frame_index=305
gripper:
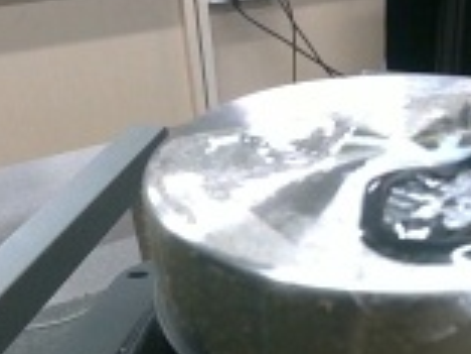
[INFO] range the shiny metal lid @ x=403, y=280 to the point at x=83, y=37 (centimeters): 166
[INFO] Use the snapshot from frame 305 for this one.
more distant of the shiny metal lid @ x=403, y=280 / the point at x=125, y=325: point at x=125, y=325
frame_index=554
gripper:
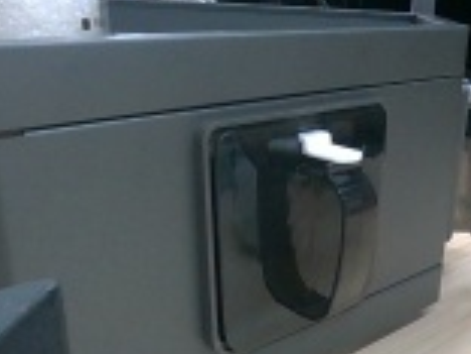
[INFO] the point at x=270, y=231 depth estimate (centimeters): 23
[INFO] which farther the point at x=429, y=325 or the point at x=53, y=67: point at x=429, y=325
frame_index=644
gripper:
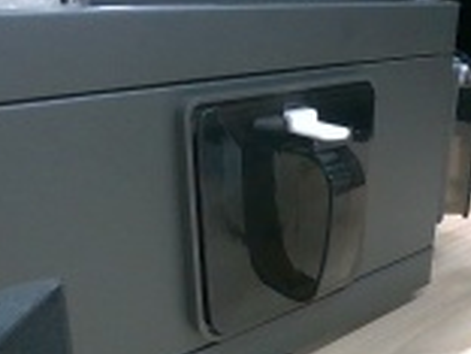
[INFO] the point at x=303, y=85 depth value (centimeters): 23
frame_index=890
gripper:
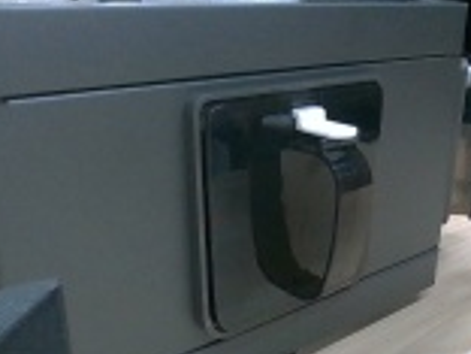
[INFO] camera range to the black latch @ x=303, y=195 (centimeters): 23
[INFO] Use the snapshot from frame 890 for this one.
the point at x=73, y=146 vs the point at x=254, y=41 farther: point at x=254, y=41
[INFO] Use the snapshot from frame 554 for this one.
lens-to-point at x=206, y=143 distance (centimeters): 20
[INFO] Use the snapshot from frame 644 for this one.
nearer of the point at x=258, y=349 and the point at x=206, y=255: point at x=206, y=255
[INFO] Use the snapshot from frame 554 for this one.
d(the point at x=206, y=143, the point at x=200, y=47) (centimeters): 3
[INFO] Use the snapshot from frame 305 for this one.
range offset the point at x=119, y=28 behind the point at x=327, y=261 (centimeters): 161
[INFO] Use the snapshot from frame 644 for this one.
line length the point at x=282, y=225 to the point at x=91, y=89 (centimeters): 8
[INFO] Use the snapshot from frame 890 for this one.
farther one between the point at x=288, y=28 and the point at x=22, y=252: point at x=288, y=28
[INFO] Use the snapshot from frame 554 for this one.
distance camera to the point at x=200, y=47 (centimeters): 20
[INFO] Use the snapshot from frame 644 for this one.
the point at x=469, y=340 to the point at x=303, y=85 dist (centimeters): 14
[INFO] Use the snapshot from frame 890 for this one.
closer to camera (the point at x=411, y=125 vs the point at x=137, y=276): point at x=137, y=276
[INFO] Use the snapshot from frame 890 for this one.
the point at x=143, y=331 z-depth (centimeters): 21
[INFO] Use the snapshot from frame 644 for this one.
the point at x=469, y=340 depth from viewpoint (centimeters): 28
